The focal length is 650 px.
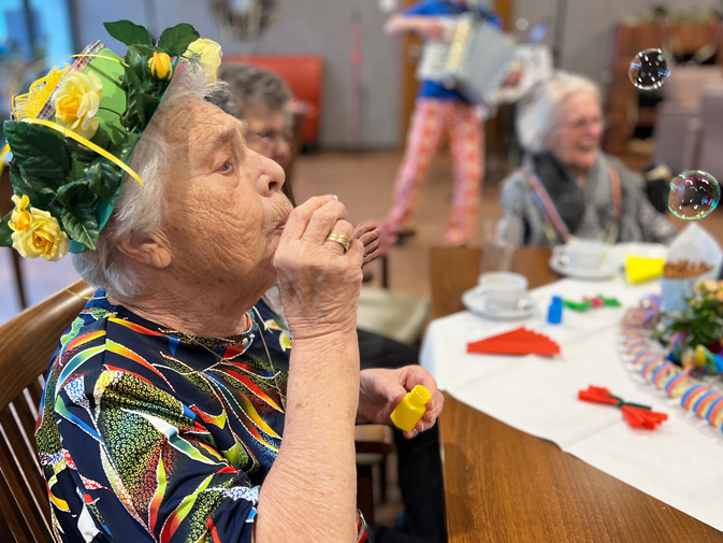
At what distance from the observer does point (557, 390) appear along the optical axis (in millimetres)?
1170

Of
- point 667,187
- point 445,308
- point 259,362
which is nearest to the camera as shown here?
point 259,362

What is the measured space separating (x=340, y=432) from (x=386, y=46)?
740 cm

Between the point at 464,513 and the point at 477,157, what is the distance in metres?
3.28

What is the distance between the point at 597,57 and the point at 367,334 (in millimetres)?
6905

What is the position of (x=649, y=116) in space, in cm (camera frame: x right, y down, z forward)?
(304, -164, 702)

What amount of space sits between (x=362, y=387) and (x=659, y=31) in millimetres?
6872

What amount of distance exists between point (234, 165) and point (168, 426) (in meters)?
0.36

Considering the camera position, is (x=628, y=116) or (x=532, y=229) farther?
(x=628, y=116)

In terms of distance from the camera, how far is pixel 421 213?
17.7ft

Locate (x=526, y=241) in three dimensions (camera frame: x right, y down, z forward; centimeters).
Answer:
(60, -11, 239)

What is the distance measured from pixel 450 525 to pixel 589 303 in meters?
0.85

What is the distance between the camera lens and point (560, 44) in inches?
296

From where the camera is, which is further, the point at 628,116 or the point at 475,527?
the point at 628,116

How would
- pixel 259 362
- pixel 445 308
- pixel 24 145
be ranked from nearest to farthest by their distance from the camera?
pixel 24 145 → pixel 259 362 → pixel 445 308

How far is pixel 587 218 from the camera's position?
7.76 ft

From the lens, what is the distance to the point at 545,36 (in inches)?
293

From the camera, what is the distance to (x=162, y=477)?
71 centimetres

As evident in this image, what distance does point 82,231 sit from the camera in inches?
30.8

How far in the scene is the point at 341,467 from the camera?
73 cm

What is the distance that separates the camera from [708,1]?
23.9ft

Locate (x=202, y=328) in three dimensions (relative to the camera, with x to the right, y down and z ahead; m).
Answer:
(-0.23, 0.08, 0.90)

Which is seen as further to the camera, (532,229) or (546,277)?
(532,229)
